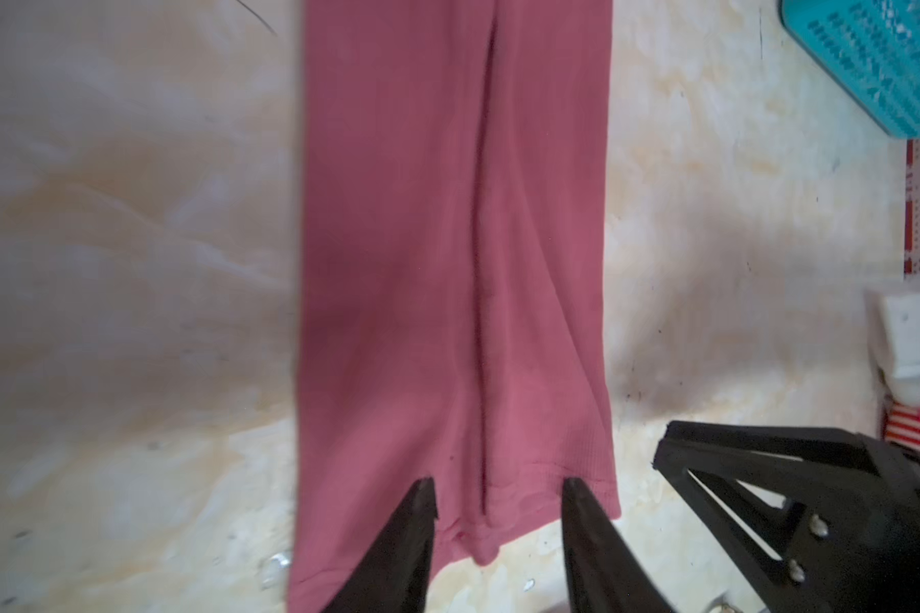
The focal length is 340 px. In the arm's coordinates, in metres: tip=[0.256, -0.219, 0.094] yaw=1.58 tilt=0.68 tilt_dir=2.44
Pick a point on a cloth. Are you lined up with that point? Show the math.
Cloth: pixel (425, 238)
Where the gripper would land, going straight down: (418, 421)
Gap right in the picture ≈ 0.003 m
Gap up in the picture ≈ 0.082 m
Picture right, in the arm's axes = (cos(yaw), sin(yaw)) = (cos(1.58), sin(1.58)) = (-0.009, 1.000)
Picture up, in the arm's axes = (-sin(yaw), cos(yaw)) = (-1.000, -0.009)
Move = gap right × picture right + gap up × picture up = 0.003 × (-0.009, 1.000) + 0.082 × (-1.000, -0.009) = (-0.082, 0.002) m
Target = tip + move = (0.256, -0.219) + (-0.082, 0.002) = (0.174, -0.217) m
Length of the move = √((-0.082)² + 0.002²) = 0.082 m
Lined up (within 0.02 m)? 0.082 ≥ 0.02, so no
